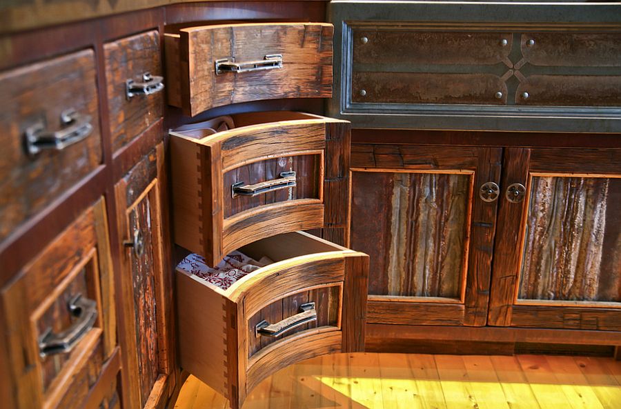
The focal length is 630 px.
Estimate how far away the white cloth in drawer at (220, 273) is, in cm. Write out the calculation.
Endpoints: (177, 267), (271, 261)
Real span ≈ 20.7 cm
Span in pixels = sqrt((271 - 177)^2 + (267 - 261)^2) = 94 px
Distance from the camera = focal length * real span / span in pixels = 630 * 20.7 / 94 = 138.7 cm
